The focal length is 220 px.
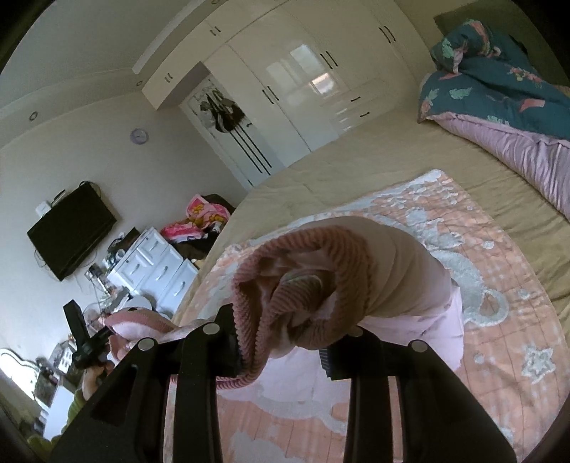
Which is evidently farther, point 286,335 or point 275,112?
point 275,112

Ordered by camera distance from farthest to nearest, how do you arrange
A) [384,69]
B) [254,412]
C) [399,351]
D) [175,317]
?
[384,69], [175,317], [254,412], [399,351]

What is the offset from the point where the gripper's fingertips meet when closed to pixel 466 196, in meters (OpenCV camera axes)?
(0.451, -0.129, 0.267)

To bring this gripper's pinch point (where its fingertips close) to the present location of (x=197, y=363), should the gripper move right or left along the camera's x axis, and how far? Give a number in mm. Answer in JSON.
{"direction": "left", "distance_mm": 30}

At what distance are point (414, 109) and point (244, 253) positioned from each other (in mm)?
1429

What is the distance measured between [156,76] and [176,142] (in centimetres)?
108.9

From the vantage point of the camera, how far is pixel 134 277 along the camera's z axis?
51.72 inches

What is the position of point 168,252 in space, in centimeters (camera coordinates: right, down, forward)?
(-96.6, 15.6, 164.3)

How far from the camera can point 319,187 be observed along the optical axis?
39.25 inches

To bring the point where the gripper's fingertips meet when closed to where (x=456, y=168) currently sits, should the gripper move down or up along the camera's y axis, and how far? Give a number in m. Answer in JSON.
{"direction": "up", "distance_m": 0.236}

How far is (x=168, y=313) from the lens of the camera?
142.2 cm

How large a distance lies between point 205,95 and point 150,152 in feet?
4.224

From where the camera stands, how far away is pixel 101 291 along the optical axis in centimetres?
120.1

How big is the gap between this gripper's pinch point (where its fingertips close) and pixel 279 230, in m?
0.725

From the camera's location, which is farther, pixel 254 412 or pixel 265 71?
pixel 265 71

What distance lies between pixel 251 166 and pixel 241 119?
801 millimetres

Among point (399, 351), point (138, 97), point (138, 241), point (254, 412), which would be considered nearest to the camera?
point (399, 351)

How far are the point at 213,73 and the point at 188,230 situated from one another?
1.929m

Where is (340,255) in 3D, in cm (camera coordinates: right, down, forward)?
(1.8, 0.7, 6.9)

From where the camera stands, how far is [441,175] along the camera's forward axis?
50.1cm

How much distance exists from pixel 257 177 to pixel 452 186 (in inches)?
127.39

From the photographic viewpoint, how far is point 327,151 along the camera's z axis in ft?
4.528

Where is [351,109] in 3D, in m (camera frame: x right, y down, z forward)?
(0.760, -1.403, 2.092)

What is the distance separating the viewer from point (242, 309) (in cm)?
7.4

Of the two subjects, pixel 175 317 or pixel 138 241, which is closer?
pixel 175 317

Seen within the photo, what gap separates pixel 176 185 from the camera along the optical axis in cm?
238.2

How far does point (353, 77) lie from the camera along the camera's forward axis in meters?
1.845
